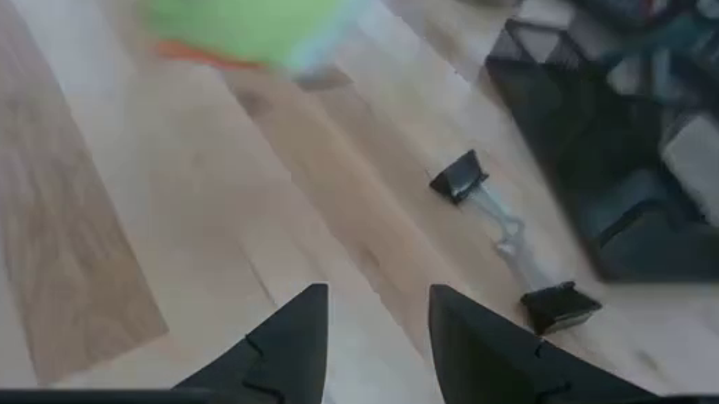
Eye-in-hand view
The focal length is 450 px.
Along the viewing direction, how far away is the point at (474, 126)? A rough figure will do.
32 cm from the camera.
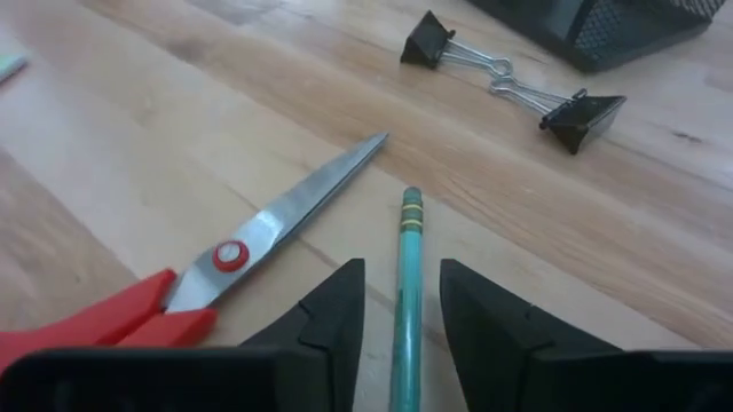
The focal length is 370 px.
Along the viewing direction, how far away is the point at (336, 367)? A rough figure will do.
6 cm from the camera.
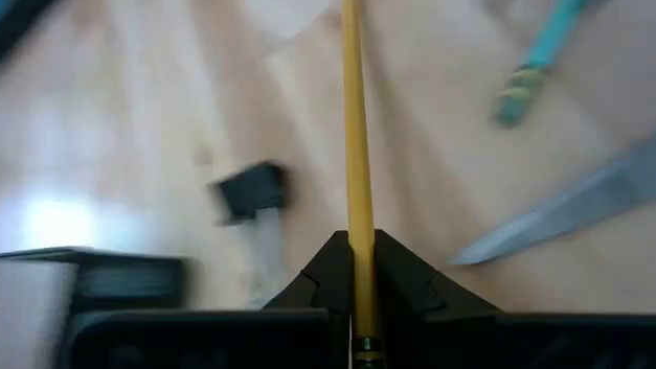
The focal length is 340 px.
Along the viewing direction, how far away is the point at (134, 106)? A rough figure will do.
25 cm from the camera.
